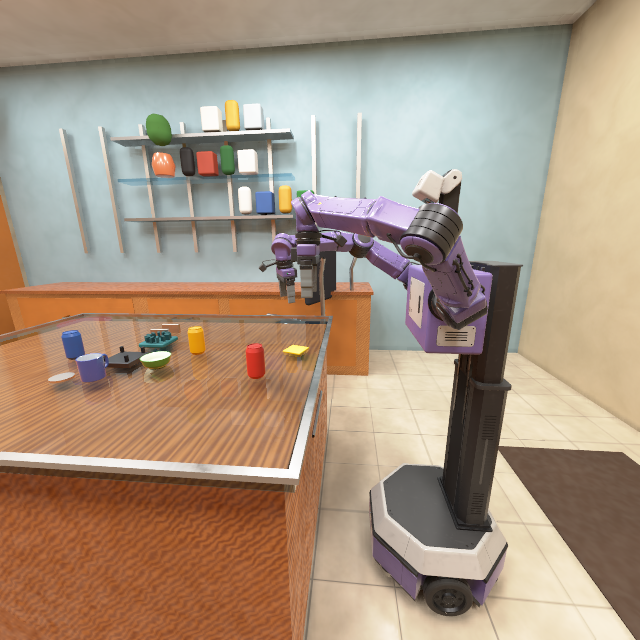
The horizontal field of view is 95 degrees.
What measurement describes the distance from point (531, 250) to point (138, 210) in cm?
449.5

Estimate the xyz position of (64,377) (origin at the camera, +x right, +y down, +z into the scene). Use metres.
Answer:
(-0.944, 0.213, 1.084)

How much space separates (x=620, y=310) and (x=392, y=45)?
3.080 meters

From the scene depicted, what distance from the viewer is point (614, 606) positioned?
105.7 centimetres

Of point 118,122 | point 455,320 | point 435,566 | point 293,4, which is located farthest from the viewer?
point 118,122

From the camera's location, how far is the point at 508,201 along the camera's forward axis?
3089 mm

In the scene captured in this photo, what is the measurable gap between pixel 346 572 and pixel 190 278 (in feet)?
11.014

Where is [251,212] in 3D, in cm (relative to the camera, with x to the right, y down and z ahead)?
(-74.8, -117.4, 320.1)

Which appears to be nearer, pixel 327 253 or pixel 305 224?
pixel 305 224

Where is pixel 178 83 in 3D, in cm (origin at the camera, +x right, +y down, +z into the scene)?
(-149.6, -250.0, 310.0)

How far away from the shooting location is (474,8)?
2489mm

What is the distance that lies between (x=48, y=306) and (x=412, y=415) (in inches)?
147.43

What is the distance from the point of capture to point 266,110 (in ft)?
10.126

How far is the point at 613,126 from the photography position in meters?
2.252

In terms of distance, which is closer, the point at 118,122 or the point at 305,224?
the point at 305,224

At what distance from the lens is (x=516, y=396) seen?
2.508m

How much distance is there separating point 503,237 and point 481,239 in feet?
0.743

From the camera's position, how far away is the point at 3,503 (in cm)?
74.9

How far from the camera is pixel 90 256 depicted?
3682 millimetres

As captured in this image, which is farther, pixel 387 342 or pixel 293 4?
pixel 387 342

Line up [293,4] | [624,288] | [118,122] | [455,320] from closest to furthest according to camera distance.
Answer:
[455,320]
[624,288]
[293,4]
[118,122]

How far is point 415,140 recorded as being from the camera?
302.8 cm

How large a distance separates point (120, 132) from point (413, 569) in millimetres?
4519
